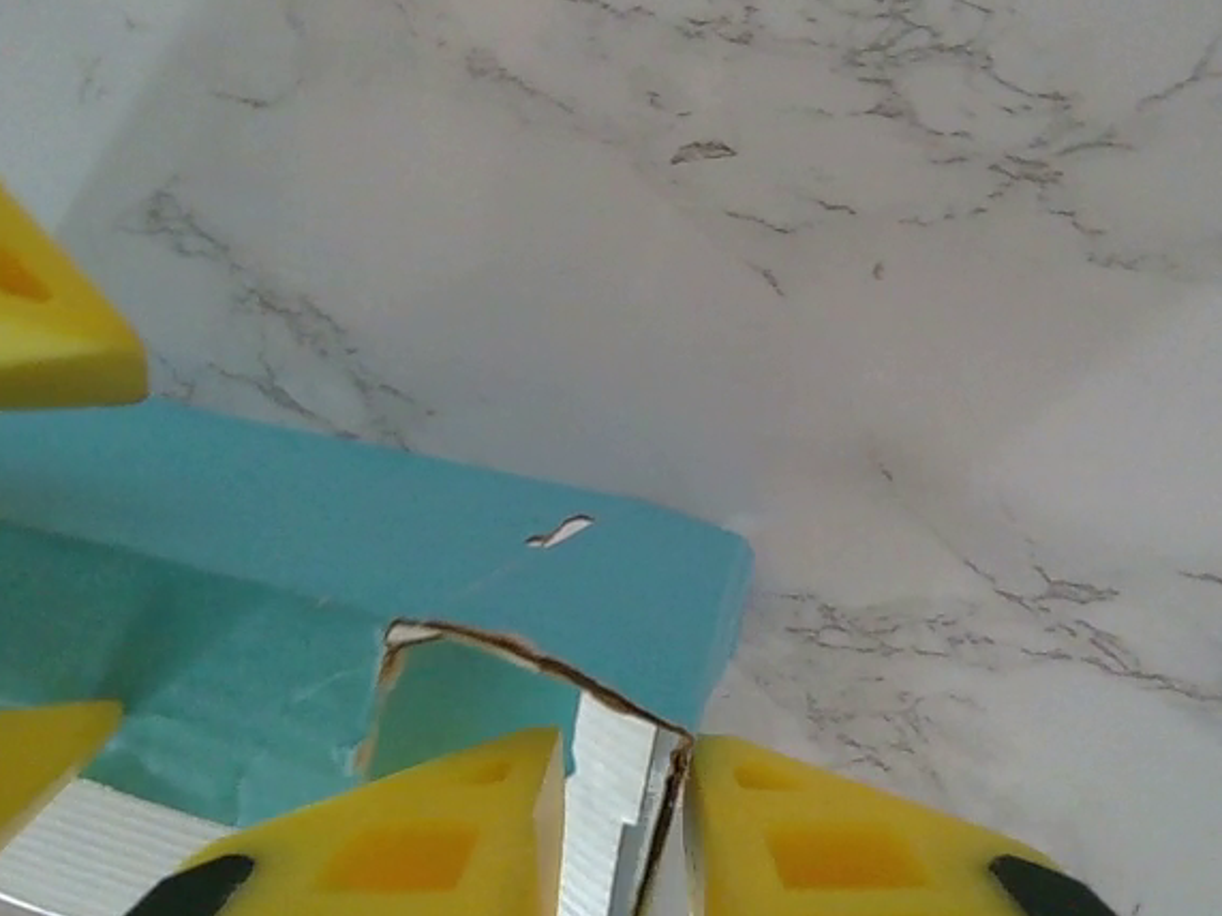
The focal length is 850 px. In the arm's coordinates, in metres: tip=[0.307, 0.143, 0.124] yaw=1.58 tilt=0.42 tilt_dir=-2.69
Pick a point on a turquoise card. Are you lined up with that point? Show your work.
Turquoise card: pixel (197, 568)
Going straight down, the gripper lands at: (713, 572)
Offset right in the image ~ -0.043 m
Offset up in the image ~ 0.023 m
Image right, in the arm's axes = (cos(yaw), sin(yaw)) = (cos(1.58), sin(1.58)) = (-0.009, 1.000)
Image up, in the arm's axes = (-sin(yaw), cos(yaw)) = (-1.000, -0.009)
Move = offset right * image right + offset up * image up = -0.043 * (-0.009, 1.000) + 0.023 * (-1.000, -0.009) = (-0.023, -0.043) m
Goal = tip + move = (0.307, 0.143) + (-0.023, -0.043) = (0.284, 0.100) m
Length of the move = sqrt((-0.023)**2 + (-0.043)**2) = 0.049 m
Lined up (within 0.02 m)? 0.049 >= 0.02, so no
